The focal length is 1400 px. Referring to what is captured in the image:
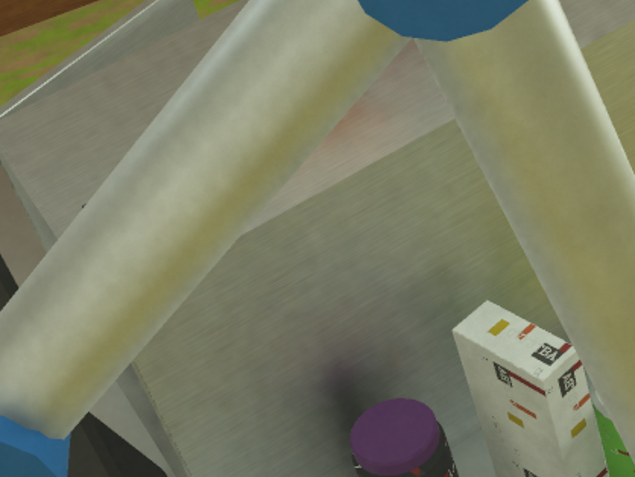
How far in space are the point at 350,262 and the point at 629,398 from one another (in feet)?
1.253

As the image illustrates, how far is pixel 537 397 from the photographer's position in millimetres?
1010

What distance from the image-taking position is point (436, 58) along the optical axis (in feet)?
1.895

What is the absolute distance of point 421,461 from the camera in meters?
1.051

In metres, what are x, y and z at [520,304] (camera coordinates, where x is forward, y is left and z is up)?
(1.154, -0.168, -0.055)

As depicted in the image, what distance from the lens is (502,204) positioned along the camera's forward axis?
64.0cm

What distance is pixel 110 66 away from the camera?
1241 millimetres

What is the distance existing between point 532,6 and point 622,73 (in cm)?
54.8

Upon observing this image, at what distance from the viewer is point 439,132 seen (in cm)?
103.1

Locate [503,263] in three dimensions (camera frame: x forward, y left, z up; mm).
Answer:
(1123, -150, -20)

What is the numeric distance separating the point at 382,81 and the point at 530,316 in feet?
0.783

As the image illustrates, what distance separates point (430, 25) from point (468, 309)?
611 mm

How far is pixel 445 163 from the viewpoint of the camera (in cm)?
104.7

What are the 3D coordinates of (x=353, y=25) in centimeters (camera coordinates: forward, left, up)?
(54.9, -1.4, 8.4)

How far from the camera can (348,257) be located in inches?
41.21

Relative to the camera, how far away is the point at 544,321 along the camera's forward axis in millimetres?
1176
